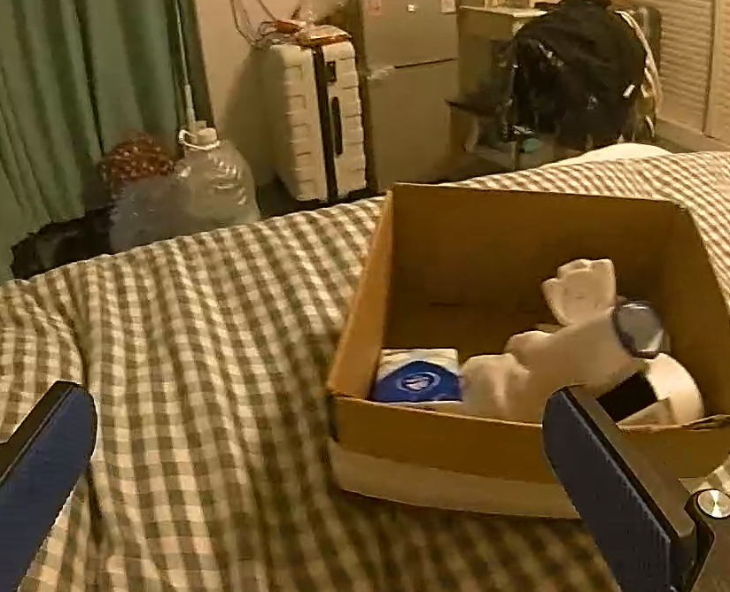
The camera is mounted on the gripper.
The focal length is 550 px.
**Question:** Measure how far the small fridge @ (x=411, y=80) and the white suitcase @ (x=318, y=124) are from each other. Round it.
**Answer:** ~41 centimeters

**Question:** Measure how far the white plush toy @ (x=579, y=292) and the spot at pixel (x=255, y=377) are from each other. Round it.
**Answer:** ~22 centimeters

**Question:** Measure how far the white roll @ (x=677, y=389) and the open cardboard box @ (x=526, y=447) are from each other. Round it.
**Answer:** ~10 centimeters

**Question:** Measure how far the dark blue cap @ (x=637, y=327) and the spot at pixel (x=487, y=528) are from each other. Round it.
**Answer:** ~14 centimeters

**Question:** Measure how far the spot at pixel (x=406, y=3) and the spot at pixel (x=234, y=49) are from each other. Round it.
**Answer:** ~72 centimeters

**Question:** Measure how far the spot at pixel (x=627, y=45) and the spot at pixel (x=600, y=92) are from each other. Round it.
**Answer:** ~17 centimeters

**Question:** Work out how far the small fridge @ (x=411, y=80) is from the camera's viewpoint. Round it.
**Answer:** ~185 centimeters

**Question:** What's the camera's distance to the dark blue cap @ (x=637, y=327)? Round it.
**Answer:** ~26 centimeters

